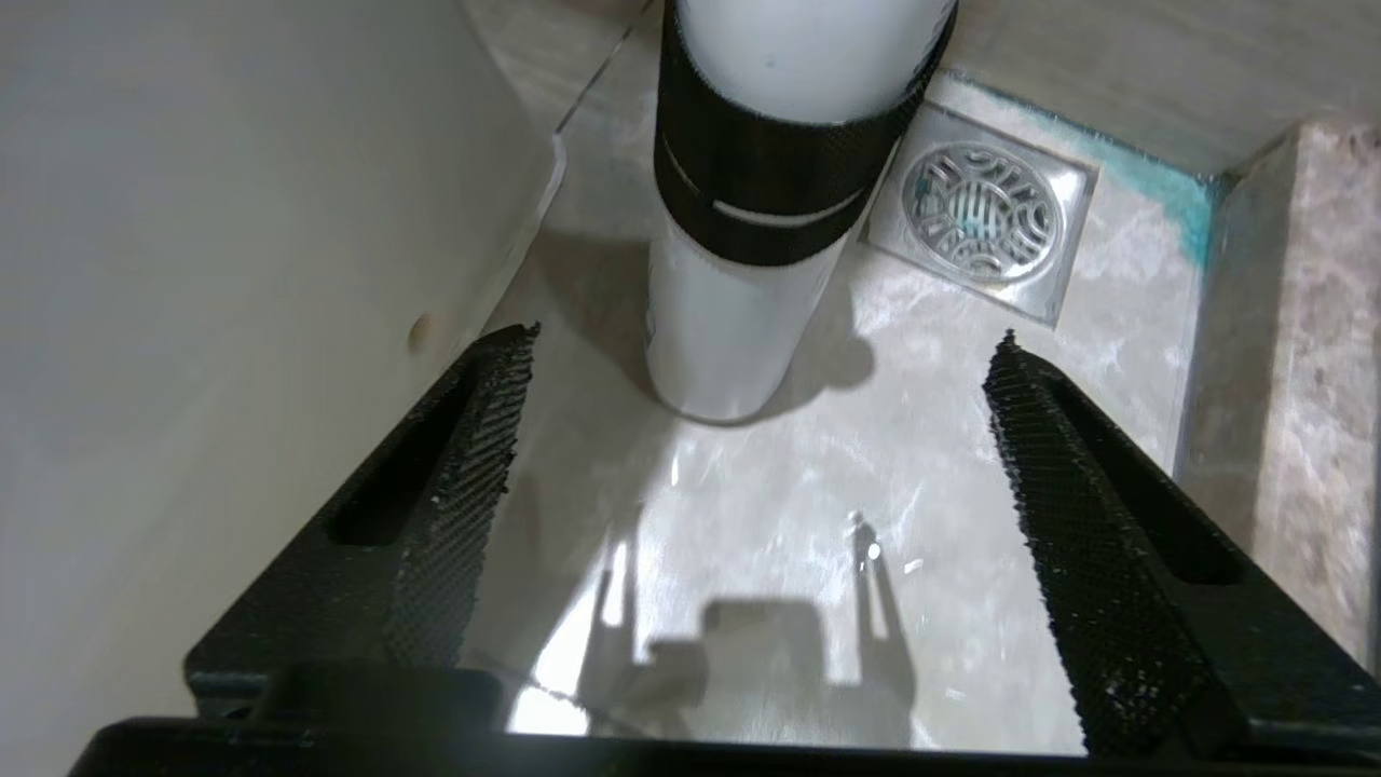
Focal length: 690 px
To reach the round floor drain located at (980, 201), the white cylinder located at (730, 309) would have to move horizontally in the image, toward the right.
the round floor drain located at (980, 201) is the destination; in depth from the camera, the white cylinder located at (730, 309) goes farther
